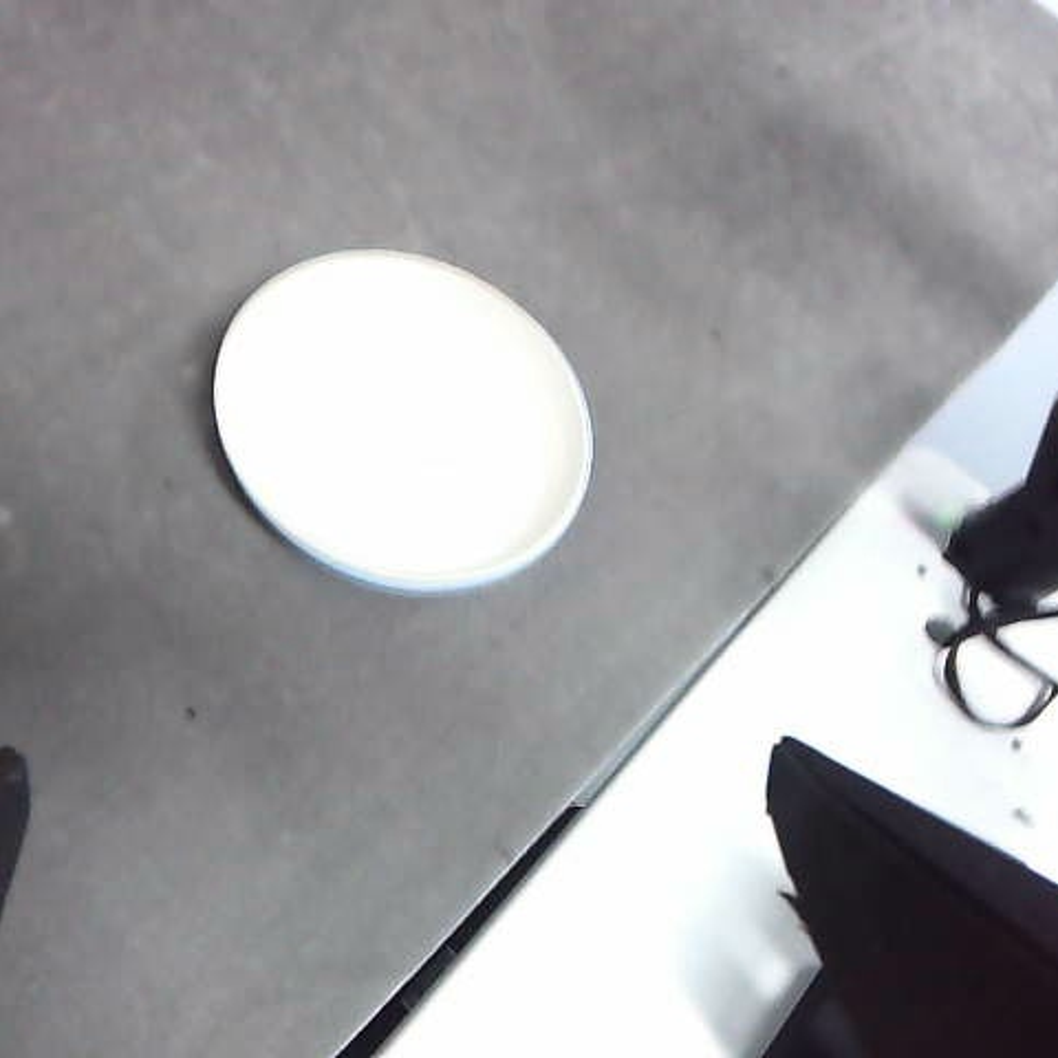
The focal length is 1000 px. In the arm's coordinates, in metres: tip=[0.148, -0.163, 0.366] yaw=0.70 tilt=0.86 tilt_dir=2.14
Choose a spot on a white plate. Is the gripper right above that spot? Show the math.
White plate: at (402, 417)
Going straight down, the gripper lands at: (287, 989)
Error right in the image ≈ 0.048 m
Error up in the image ≈ 0.287 m
Image right, in the arm's axes = (cos(yaw), sin(yaw)) = (cos(0.70), sin(0.70)) = (0.765, 0.644)
Image up, in the arm's axes = (-sin(yaw), cos(yaw)) = (-0.644, 0.765)
Move = error right × image right + error up × image up = 0.048 × (0.765, 0.644) + 0.287 × (-0.644, 0.765) = (-0.148, 0.250) m
New position = tip + move = (0.148, -0.163) + (-0.148, 0.250) = (0.000, 0.087) m
Length of the move = √((-0.148)² + 0.250²) = 0.291 m
Lined up (within 0.02 m)? 0.291 ≥ 0.02, so no
